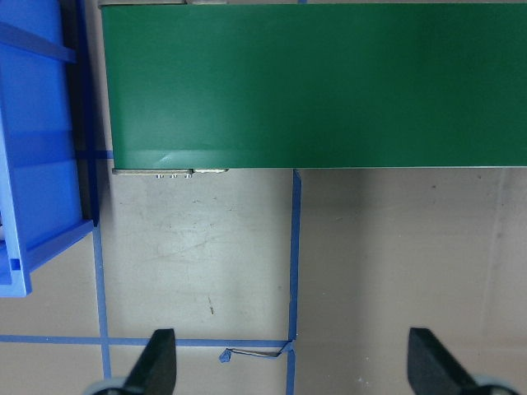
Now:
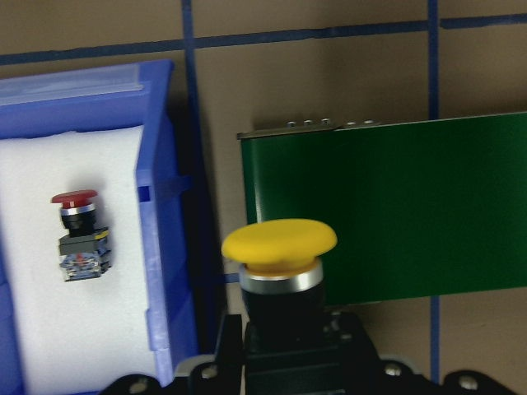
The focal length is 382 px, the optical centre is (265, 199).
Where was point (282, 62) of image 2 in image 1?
out of view
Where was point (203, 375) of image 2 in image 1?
on the gripper
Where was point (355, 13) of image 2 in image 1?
out of view
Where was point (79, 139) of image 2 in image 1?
out of view
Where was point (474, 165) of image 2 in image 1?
[343, 44]
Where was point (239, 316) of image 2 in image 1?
on the gripper
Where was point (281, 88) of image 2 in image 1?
out of view
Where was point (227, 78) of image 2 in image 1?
out of view
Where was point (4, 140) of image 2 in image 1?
out of view
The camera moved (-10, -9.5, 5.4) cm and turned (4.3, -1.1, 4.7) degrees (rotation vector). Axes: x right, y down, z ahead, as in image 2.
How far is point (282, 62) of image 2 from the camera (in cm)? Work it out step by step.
Same point in image 1: out of view, so can't triangulate
Depth by eye: about 36.2 cm
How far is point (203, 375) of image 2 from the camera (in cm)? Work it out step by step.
Same point in image 1: it moves with the camera, so can't triangulate
Depth by eye: about 11.1 cm
